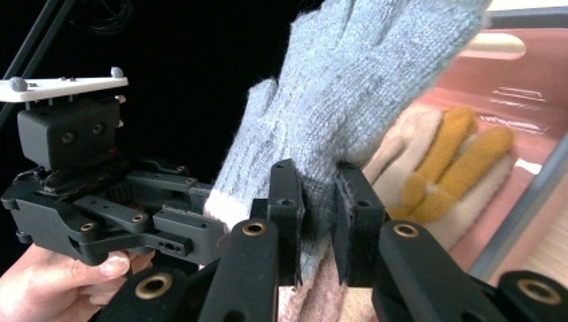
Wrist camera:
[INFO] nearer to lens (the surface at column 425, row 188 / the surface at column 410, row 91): the surface at column 410, row 91
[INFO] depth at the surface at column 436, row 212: 20 cm
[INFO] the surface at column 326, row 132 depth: 9 cm
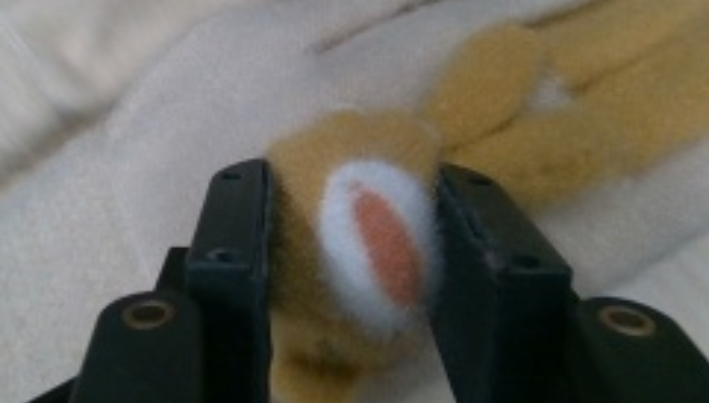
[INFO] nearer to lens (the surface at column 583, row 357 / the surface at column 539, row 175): the surface at column 583, row 357
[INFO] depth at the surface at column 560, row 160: 12 cm
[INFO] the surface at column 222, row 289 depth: 7 cm
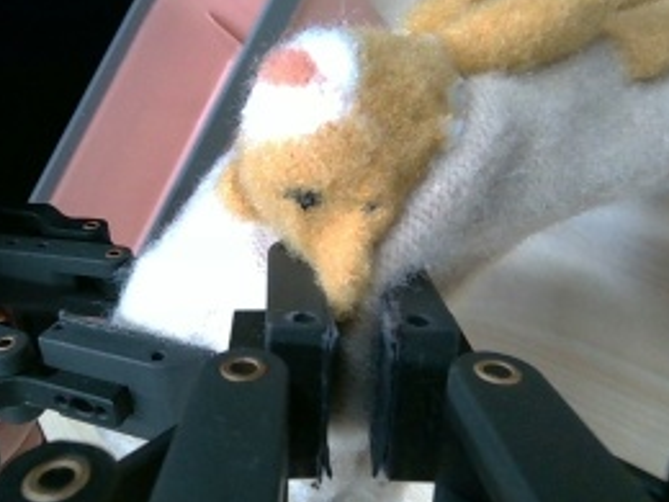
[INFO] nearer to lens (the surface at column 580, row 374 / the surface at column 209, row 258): the surface at column 209, row 258
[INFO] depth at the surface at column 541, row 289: 22 cm
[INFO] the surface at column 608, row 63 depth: 9 cm
